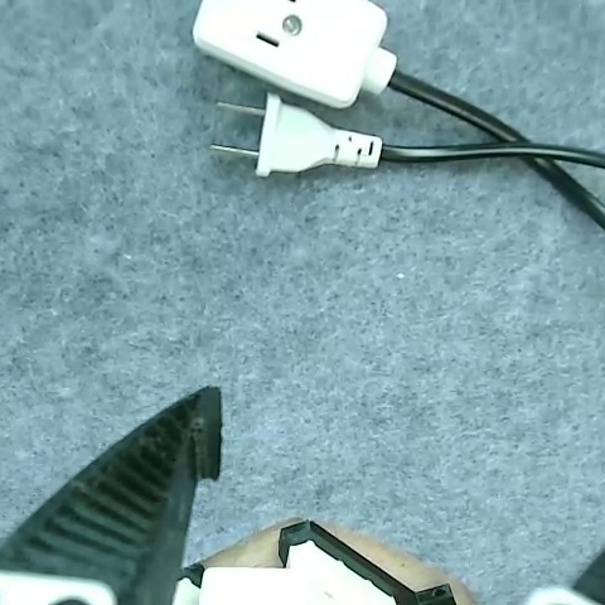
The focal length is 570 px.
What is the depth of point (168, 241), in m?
0.19
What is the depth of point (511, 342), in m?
0.20
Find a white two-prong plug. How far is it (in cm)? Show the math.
Position in the image: (298, 141)
Endpoints: (294, 105), (298, 172)
Apparent span = sqrt((298 - 294)^2 + (172 - 105)^2) = 67 px
Real span ≈ 1.9 cm
Depth = focal length * real span / apparent span = 570 * 1.9 / 67 = 16.2 cm
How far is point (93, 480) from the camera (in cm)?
9.5
